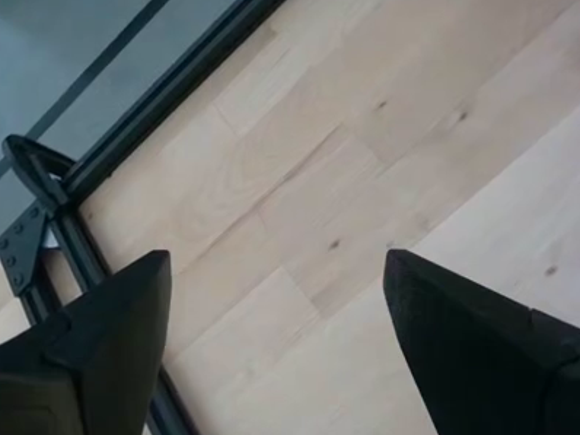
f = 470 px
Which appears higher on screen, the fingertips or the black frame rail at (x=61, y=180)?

the black frame rail at (x=61, y=180)

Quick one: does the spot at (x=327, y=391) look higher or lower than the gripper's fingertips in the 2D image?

lower

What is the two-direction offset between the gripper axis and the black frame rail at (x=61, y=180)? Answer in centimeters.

16.2 cm left, 7.2 cm down

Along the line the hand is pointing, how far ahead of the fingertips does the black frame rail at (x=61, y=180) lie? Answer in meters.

0.286 m

